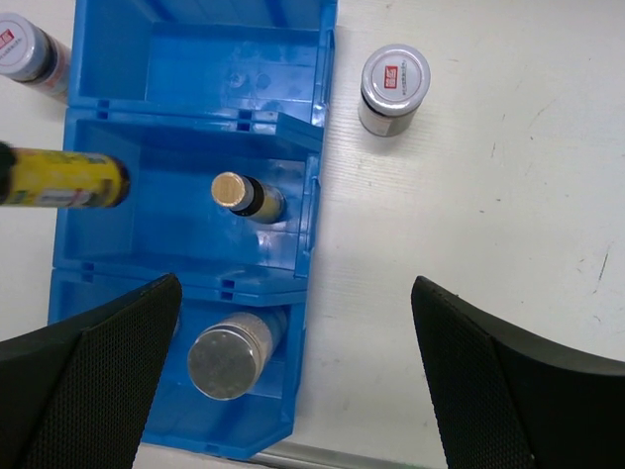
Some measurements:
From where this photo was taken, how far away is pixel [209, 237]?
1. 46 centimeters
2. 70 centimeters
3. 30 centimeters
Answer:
1
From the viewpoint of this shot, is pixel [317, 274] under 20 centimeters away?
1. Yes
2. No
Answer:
2
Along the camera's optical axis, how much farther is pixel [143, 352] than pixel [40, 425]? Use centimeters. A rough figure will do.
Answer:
4 centimeters.
